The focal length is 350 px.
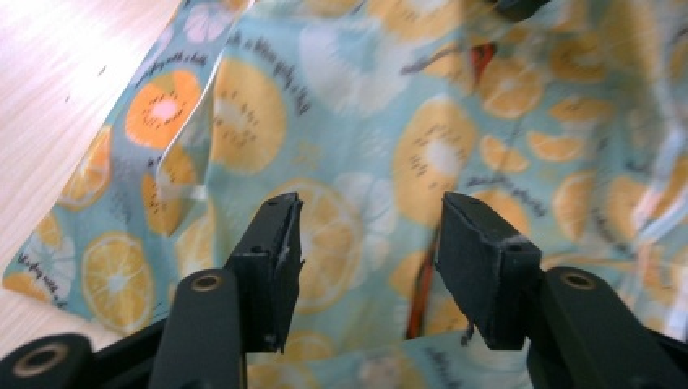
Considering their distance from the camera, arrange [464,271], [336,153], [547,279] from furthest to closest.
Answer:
[336,153] → [464,271] → [547,279]

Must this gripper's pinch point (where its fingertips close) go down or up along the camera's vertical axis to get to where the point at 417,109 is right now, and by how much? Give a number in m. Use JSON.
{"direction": "up", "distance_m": 0.052}

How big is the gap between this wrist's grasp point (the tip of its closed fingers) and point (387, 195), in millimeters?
71

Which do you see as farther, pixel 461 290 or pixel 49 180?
pixel 49 180

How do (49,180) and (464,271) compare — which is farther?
(49,180)

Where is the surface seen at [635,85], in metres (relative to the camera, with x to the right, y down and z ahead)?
(0.186, -0.070, 0.223)

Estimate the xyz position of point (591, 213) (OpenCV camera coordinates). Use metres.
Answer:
(0.144, 0.011, 0.203)

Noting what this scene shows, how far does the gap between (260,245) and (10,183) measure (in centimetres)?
26.2

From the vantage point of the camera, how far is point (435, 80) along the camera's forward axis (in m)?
0.180

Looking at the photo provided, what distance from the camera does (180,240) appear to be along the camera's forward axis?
200 mm

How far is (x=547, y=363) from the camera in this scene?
6.5cm

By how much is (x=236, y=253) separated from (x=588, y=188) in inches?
8.51

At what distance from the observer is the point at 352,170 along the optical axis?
7.42 inches

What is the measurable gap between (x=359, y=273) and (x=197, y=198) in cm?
10.1

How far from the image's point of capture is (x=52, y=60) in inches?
10.66

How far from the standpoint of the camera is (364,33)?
0.191 meters

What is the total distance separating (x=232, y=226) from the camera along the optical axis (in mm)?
193

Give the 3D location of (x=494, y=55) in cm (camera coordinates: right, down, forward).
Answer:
(10.5, -9.7, 24.4)

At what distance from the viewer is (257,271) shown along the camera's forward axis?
0.072 metres

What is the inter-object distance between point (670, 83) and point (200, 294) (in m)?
0.288

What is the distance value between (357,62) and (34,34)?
0.909 ft

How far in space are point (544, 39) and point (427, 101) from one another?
0.431 feet

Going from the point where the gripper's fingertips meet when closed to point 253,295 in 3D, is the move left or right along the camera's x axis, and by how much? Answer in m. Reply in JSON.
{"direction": "left", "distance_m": 0.028}

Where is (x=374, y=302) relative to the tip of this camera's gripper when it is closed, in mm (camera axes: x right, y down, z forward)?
(5, 47, 64)

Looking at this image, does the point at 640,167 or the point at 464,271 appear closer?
the point at 464,271

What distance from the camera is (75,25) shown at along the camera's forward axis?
0.282 m

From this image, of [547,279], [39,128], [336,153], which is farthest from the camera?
[39,128]
